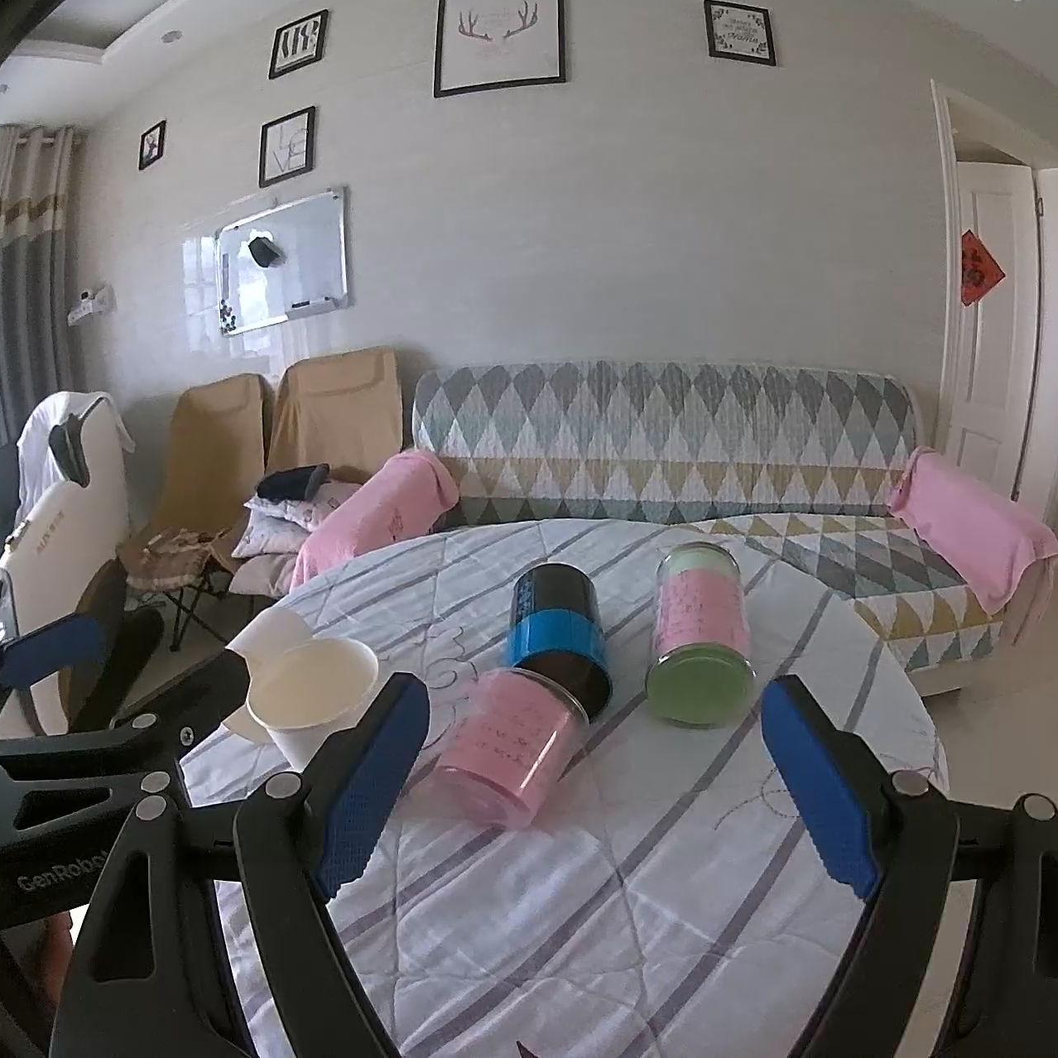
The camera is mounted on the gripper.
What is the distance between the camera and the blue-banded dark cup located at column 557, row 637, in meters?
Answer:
~0.287m
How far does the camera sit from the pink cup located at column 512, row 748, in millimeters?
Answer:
~223mm
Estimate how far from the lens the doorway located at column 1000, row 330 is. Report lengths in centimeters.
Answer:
~172.9cm
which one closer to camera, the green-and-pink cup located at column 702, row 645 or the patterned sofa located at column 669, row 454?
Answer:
the green-and-pink cup
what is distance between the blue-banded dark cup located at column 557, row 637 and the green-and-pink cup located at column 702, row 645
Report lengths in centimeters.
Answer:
~8.1cm
